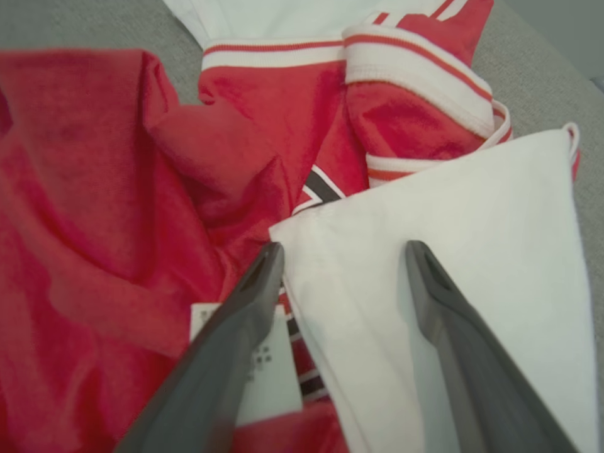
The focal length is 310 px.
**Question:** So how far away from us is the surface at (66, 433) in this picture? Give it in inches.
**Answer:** 3.6 inches.

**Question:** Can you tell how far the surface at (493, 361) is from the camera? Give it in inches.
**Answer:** 2.4 inches.

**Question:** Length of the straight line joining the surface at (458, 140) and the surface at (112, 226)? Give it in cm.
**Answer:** 11.6 centimetres.

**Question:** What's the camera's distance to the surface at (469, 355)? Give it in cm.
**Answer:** 6.3 centimetres.

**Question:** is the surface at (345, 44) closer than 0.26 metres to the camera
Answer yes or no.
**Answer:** Yes.

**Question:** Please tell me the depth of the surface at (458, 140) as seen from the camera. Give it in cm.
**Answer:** 11.2 centimetres.

